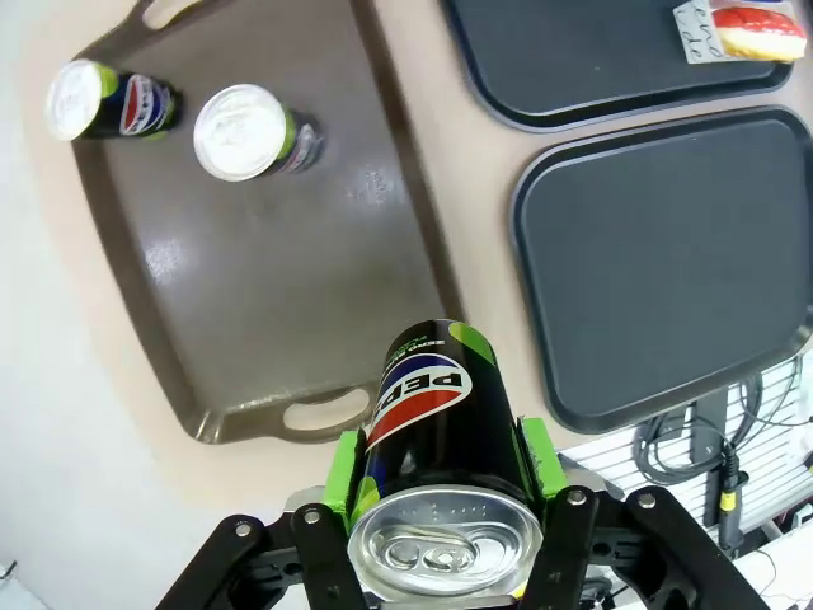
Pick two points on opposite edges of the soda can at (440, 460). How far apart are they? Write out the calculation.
Actual size ≈ 4.5 cm
Edge pixels: (365, 460), (525, 460)
Apparent size = 525 - 365 = 160 px
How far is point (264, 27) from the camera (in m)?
0.29
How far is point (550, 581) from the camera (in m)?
0.08
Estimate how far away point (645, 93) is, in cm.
32.3
